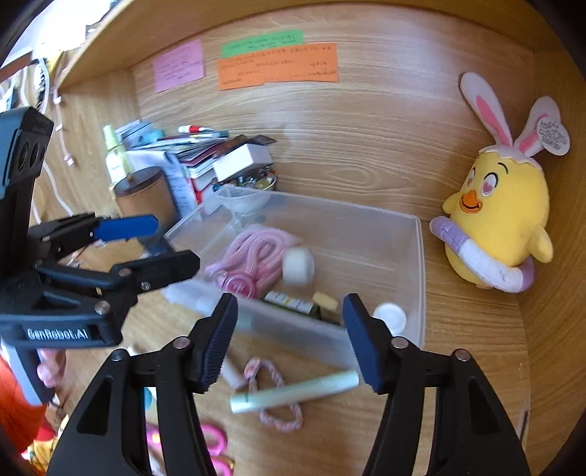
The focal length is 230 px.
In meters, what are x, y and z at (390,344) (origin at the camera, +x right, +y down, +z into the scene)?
(0.038, 0.038, 0.072)

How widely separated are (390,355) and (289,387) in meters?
0.121

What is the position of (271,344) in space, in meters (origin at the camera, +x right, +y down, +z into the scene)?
(-0.017, 0.098, 0.204)

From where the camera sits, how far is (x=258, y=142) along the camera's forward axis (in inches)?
13.43

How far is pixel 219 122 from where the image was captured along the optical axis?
1.217 ft

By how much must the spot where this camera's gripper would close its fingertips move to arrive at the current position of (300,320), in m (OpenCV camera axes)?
(0.007, 0.015, 0.016)

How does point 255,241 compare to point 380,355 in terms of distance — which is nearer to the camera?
point 380,355

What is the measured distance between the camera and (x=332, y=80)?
26.1 cm

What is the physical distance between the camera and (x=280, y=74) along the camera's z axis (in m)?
0.279

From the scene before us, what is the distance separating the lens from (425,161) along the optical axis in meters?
0.282

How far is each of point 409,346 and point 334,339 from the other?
8.0cm

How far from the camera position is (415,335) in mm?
127

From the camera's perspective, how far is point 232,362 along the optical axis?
18.8 cm

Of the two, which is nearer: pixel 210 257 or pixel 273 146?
pixel 210 257

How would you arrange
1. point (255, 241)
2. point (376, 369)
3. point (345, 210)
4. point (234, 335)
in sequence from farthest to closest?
point (255, 241) > point (345, 210) > point (234, 335) > point (376, 369)

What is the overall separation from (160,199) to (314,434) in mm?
359

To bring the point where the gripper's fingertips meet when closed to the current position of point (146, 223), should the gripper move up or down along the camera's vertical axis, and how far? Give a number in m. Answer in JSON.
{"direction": "up", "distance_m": 0.053}

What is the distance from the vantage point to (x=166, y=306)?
0.800 feet

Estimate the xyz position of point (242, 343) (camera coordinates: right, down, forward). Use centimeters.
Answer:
(-4.6, 10.0, 20.7)

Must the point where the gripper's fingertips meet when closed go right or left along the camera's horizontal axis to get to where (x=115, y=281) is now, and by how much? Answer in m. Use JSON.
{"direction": "left", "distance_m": 0.082}

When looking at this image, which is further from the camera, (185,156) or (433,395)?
(185,156)

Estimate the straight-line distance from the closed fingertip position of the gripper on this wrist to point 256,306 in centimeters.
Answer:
3.6

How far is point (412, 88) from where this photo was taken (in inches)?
8.79

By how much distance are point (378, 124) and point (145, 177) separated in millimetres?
353

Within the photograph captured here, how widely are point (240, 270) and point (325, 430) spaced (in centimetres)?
18.4

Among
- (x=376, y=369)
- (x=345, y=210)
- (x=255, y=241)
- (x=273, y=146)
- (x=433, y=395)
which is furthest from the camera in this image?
(x=273, y=146)

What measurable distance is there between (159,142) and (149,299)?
0.269 metres
